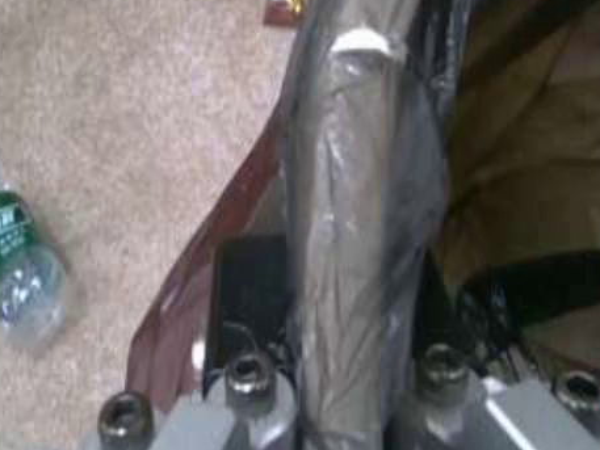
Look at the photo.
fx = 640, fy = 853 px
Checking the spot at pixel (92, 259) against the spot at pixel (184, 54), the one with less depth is the spot at pixel (92, 259).
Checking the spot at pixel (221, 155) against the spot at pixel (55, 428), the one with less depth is the spot at pixel (55, 428).
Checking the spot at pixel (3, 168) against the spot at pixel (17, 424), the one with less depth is the spot at pixel (17, 424).
